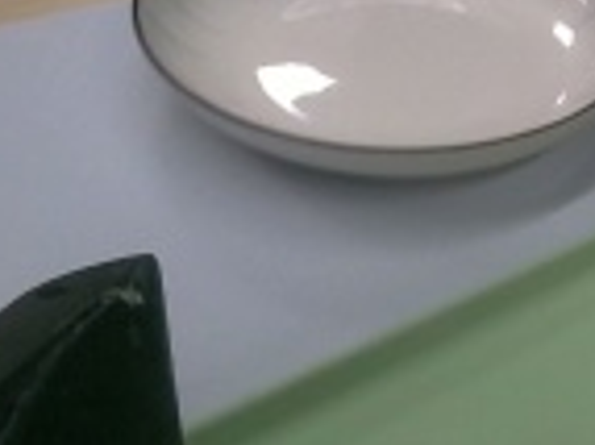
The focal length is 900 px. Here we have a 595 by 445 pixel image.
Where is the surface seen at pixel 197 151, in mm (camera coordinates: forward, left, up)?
(313, 31, 23)

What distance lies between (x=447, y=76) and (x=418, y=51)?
0.77 inches

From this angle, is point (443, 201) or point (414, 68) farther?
point (414, 68)

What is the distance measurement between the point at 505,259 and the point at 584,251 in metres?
0.026

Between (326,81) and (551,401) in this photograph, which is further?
(326,81)

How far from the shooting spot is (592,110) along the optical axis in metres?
0.275

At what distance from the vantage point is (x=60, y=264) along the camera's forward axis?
0.276 meters

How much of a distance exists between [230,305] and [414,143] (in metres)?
0.088

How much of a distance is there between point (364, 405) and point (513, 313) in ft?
0.166

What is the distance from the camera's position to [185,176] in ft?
0.994

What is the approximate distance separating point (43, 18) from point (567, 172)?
21.3cm

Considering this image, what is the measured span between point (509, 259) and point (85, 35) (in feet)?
0.635

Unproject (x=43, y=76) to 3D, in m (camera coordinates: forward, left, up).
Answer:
(0.349, 0.088, 0.052)

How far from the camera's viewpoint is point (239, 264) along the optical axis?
273 mm

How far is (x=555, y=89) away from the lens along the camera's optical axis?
1.057ft

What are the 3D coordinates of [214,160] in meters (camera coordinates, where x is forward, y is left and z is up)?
(0.310, 0.026, 0.020)

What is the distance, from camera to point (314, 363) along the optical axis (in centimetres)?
24.4

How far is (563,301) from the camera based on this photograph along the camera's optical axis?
0.248 m

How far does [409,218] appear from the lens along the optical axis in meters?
0.284

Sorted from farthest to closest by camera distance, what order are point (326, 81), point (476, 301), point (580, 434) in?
point (326, 81)
point (476, 301)
point (580, 434)

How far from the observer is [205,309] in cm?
26.0

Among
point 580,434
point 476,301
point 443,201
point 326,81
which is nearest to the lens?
point 580,434

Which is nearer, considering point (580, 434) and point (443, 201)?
point (580, 434)
